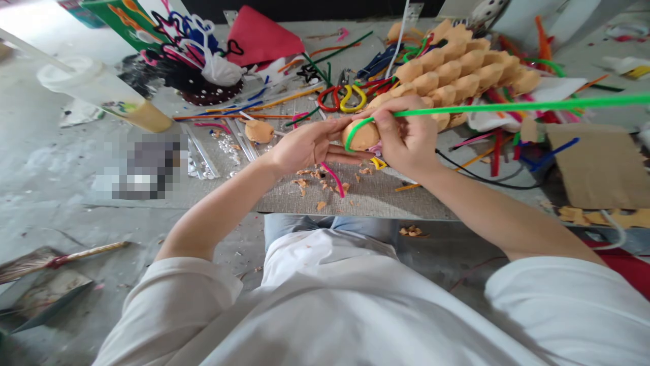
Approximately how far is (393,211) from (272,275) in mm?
383

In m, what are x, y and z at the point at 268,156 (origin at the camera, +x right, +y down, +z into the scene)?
(-0.064, -0.048, 0.211)

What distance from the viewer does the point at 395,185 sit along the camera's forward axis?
0.285 m

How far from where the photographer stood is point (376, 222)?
491mm

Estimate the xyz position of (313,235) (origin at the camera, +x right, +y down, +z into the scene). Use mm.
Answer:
(-12, 191, 456)

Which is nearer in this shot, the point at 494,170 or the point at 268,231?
the point at 494,170

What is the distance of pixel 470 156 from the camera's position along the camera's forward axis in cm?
30.5

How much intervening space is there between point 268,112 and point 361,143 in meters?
0.294

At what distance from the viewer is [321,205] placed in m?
0.273

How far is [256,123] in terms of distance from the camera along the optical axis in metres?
0.279

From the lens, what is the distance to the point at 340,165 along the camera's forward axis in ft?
1.007

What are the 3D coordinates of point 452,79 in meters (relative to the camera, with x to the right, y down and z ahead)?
(0.268, -0.275, 0.317)

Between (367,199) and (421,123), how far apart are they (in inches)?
6.49

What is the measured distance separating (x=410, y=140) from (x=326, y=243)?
1.129 feet

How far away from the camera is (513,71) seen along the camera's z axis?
29.6 cm

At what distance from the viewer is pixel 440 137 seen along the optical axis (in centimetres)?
32.2

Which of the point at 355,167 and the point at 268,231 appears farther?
the point at 268,231

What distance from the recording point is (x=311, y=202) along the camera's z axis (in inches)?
11.00

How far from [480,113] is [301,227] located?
1.944ft

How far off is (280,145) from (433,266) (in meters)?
1.381
